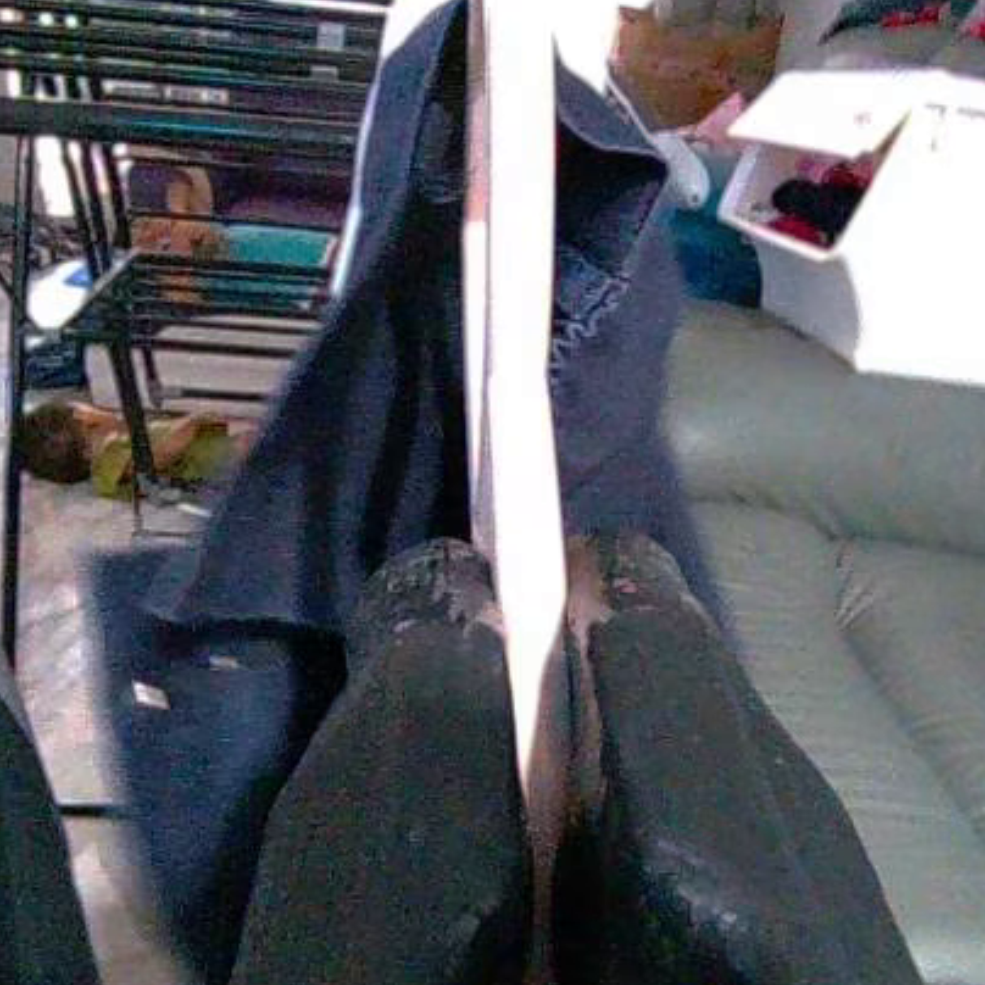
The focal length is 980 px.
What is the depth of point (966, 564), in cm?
95.1
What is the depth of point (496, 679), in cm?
7.0
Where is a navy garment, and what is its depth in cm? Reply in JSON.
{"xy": [354, 471], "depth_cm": 14.0}
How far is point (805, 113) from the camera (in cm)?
102.2
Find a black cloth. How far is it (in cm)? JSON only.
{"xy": [664, 947], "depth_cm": 5.7}
